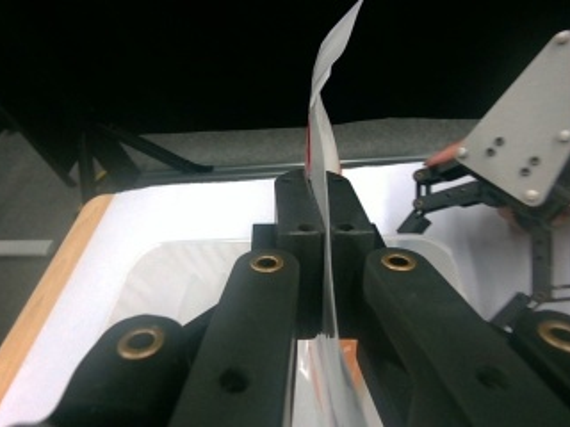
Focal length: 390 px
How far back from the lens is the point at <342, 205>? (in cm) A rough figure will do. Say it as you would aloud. ten centimetres
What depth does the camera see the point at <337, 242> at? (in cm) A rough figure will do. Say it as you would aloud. nine centimetres
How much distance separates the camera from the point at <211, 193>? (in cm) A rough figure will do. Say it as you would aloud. forty-six centimetres
